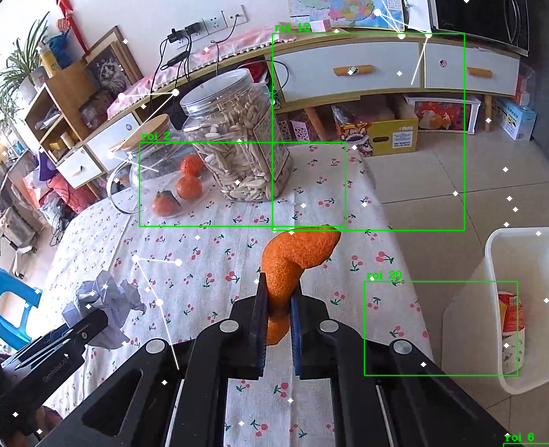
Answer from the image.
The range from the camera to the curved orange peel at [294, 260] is four inches.
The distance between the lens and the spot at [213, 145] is ten inches.
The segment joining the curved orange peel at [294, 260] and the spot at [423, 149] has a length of thirty-three inches.
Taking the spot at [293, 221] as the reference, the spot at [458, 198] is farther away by eleven inches.
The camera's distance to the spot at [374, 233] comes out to nine inches.
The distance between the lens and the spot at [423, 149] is twenty-eight inches.
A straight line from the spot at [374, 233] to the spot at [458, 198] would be twenty-one inches long.
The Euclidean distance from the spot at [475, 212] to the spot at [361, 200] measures twenty-one inches.
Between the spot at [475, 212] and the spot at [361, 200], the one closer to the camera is the spot at [361, 200].
